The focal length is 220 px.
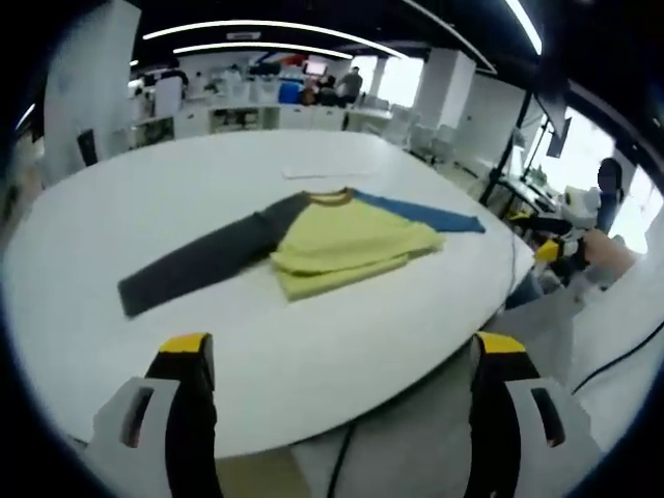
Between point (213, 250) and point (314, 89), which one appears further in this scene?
point (314, 89)

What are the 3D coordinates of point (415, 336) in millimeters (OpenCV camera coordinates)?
(111, 140, 295)

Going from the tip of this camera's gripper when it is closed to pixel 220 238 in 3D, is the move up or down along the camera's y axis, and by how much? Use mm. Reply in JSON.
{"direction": "up", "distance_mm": 59}

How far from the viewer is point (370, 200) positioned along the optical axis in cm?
57.6

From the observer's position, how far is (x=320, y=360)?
0.806 feet

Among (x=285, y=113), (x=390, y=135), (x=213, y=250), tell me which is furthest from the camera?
(x=390, y=135)

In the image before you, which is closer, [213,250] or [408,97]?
[213,250]

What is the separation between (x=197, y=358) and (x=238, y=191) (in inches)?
20.12

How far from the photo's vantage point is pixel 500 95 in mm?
2872

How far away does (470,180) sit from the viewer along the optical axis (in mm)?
3809

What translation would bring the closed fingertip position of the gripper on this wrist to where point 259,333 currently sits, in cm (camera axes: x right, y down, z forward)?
(-10.3, 6.7, 13.0)

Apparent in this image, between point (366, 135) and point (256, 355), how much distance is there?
52.26 inches

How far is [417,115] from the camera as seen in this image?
7.390 feet

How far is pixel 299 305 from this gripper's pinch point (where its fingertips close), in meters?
0.191

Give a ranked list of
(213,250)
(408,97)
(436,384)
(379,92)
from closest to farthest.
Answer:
1. (436,384)
2. (213,250)
3. (408,97)
4. (379,92)

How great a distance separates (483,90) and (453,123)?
124.1 cm

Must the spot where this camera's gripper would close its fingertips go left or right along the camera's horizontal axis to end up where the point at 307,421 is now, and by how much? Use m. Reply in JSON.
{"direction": "left", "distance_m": 0.035}

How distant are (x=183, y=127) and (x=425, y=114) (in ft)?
13.831

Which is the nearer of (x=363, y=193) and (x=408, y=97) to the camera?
(x=363, y=193)

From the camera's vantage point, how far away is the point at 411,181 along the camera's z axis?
78.0 centimetres

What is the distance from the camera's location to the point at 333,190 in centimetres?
59.0

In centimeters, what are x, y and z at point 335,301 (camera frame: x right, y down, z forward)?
(-0.9, 8.7, 32.1)

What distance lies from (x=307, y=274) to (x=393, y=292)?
145 millimetres

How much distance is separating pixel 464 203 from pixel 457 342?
2.015 feet

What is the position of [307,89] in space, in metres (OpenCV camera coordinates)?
(-0.388, -1.761, 2.068)

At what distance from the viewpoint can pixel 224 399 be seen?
175mm

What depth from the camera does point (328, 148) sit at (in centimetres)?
88.3
